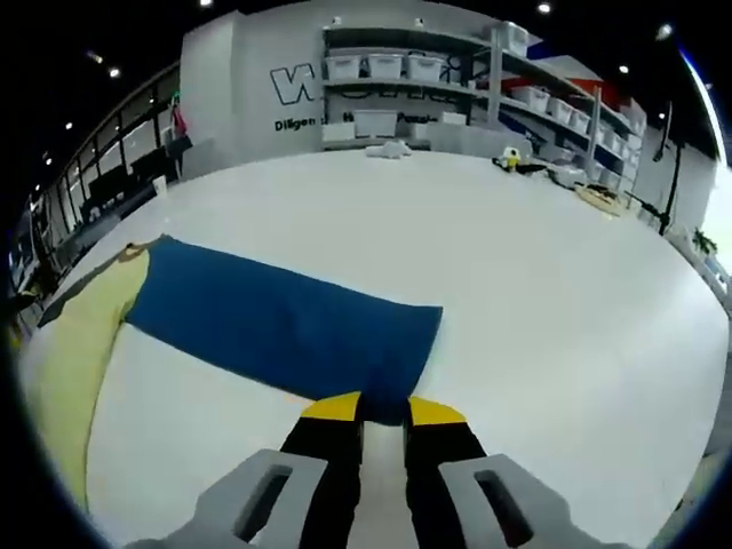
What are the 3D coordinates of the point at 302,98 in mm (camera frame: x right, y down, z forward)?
(-801, -1958, 1873)

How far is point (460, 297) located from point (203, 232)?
15.17 inches

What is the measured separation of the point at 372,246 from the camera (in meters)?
0.261

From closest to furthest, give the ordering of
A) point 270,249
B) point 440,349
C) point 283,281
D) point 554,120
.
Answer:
point 440,349 < point 283,281 < point 270,249 < point 554,120

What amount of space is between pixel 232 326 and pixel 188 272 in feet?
0.429

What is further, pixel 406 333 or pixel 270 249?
pixel 270 249

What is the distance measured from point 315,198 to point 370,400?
0.361m

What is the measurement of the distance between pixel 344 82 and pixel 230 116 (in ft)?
4.117

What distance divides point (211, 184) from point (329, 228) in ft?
2.137

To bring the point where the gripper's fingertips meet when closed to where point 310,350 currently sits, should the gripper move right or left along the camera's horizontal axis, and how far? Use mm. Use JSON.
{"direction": "left", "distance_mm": 55}

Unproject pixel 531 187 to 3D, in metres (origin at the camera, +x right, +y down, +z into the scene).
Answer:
(0.447, -0.293, 0.568)

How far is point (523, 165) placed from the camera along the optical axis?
0.644 m

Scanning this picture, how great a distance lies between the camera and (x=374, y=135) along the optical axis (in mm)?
1907

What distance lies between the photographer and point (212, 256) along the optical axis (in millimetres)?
243

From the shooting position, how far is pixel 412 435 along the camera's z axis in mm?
75

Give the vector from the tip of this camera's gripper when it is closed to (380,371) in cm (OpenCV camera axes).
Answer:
(-1.1, -0.6, 0.9)

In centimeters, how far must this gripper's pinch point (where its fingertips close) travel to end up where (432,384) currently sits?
2.3

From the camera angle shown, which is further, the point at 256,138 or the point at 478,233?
the point at 256,138

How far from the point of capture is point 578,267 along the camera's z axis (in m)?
0.243

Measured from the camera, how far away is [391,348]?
0.489 feet

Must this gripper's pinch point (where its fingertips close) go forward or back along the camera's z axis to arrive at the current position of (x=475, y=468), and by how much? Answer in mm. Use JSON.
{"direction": "back", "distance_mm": 77}

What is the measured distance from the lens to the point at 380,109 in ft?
6.707

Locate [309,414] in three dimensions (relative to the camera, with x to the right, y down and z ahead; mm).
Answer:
(-30, 54, 89)

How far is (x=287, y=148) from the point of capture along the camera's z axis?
2186 millimetres

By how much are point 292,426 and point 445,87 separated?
7.464 ft

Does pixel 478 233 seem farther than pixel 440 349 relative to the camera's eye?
Yes

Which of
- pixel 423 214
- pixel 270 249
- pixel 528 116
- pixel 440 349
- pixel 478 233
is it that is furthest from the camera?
pixel 528 116
